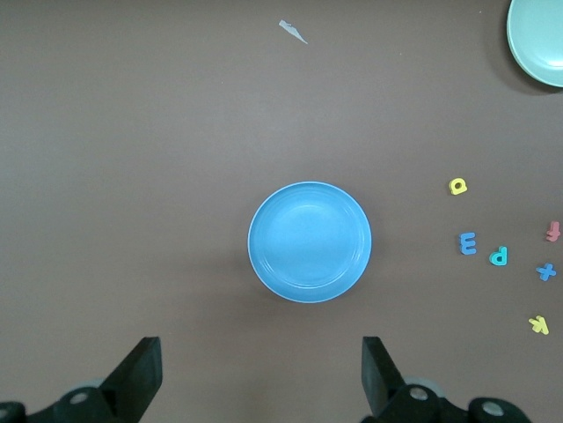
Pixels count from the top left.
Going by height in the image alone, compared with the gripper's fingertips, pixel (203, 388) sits lower.
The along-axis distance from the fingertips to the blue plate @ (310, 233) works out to 39.6 centimeters.
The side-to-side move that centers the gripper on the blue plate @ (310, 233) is 5.2 centimeters right.
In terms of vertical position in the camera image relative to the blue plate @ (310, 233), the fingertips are further down.
